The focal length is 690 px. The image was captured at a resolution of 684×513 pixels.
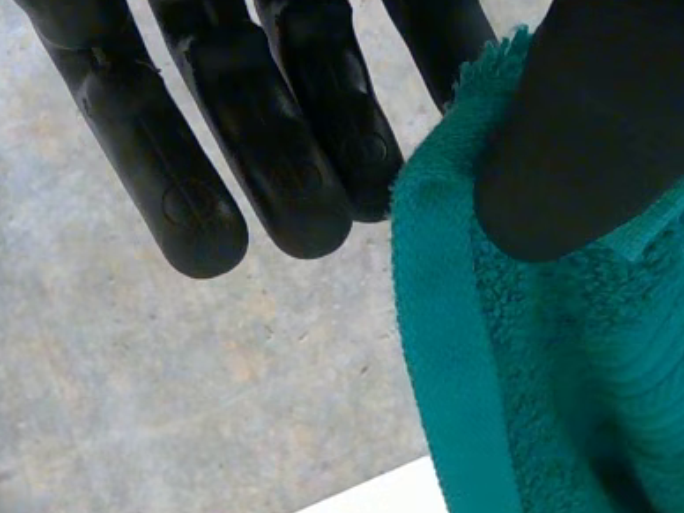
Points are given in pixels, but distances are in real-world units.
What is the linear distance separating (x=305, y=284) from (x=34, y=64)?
30.3 centimetres

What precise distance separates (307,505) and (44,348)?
27.6 cm

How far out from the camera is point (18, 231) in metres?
0.624

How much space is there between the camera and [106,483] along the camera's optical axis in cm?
63.4

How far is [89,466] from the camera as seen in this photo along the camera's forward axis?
0.632m

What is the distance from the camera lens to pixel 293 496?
2.115 feet

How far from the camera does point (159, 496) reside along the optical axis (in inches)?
25.07

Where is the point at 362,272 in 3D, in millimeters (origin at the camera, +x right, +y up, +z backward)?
(20, -15, -643)

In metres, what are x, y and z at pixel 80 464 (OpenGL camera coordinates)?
(-0.233, -0.187, -0.632)

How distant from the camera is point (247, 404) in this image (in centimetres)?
64.0

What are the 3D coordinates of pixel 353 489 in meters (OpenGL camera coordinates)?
(0.011, -0.217, -0.642)

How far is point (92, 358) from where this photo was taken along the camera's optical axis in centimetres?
63.1

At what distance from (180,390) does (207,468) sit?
0.076 m

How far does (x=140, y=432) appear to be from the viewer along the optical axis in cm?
63.5

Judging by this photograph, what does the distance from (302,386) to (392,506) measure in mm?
137

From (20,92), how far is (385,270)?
0.355m

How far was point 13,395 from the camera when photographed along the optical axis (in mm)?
627
